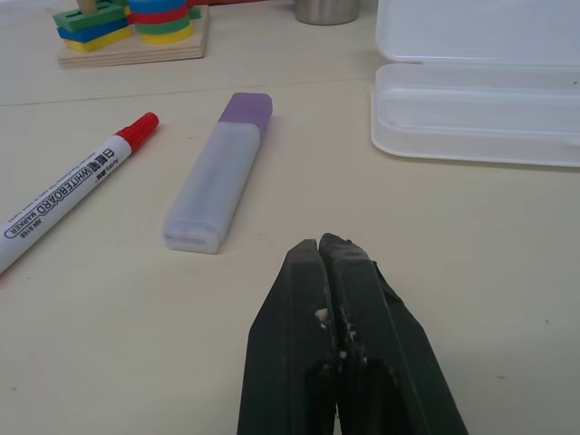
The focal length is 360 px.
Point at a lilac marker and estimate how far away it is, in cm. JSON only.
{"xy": [198, 222], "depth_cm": 16.2}
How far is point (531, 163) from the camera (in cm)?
19.3
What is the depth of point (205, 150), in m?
0.192
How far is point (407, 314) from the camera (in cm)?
6.7
